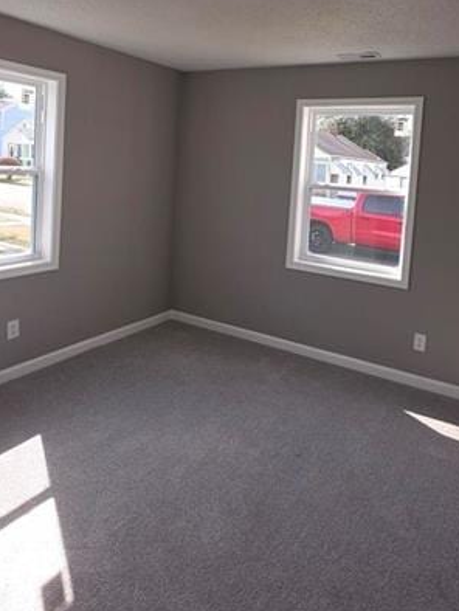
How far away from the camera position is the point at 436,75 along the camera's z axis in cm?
345

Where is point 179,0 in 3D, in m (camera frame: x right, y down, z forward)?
(-0.27, -1.59, 2.49)

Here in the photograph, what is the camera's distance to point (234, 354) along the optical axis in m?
4.46

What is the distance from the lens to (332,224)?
429cm

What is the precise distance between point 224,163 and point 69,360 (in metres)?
2.05

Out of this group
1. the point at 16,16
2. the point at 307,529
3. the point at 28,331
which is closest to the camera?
the point at 307,529

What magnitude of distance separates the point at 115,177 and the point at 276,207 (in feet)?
4.48

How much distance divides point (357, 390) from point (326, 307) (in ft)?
2.33

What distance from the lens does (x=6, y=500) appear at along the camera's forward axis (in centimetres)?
262

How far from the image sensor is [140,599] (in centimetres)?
214

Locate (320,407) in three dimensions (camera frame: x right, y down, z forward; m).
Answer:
(0.60, 0.63, 3.65)

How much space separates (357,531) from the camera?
2.54 m

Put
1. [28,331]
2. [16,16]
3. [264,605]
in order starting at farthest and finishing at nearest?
[28,331] → [16,16] → [264,605]

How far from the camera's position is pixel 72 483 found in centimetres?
277

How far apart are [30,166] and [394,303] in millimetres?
2850

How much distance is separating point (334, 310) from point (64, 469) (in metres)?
2.31

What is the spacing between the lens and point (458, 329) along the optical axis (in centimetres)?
379

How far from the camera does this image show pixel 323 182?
167 inches

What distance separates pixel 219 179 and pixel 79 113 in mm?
1380

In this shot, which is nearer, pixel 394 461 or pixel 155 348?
pixel 394 461

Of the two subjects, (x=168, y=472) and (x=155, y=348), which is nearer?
(x=168, y=472)

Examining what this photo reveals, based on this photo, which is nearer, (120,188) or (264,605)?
(264,605)

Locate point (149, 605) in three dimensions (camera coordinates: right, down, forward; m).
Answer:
(-0.27, 1.01, 2.11)
